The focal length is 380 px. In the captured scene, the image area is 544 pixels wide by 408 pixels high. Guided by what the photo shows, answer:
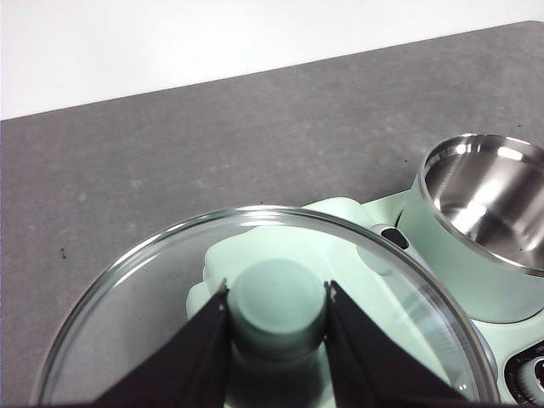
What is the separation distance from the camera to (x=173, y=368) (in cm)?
7.6

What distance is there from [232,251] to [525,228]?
0.355 meters

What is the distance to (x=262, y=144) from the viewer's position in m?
0.566

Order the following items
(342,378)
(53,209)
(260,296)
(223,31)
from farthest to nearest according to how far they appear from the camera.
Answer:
(223,31) → (53,209) → (260,296) → (342,378)

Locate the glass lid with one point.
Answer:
(154, 290)

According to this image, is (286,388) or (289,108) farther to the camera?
(289,108)

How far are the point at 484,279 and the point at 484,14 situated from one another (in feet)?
2.435

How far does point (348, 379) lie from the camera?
0.082 meters

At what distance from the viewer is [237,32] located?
0.622 metres

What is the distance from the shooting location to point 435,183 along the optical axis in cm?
38.3

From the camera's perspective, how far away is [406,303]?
0.170 meters

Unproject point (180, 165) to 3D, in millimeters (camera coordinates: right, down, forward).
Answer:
(-134, -54, 530)

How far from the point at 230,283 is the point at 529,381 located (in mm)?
273

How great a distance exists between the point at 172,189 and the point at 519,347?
0.408 meters

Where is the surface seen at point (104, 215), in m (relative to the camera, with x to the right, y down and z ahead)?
(-0.209, 0.013, 0.466)

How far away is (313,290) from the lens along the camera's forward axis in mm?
111

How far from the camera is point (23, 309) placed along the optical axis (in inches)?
15.14

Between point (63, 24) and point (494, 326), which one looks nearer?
point (494, 326)
